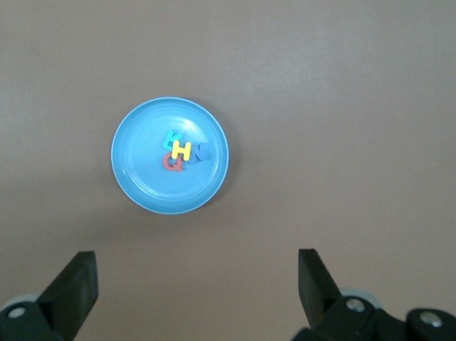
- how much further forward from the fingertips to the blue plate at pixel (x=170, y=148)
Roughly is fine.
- 43 centimeters
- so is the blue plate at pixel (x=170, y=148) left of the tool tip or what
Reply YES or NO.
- YES
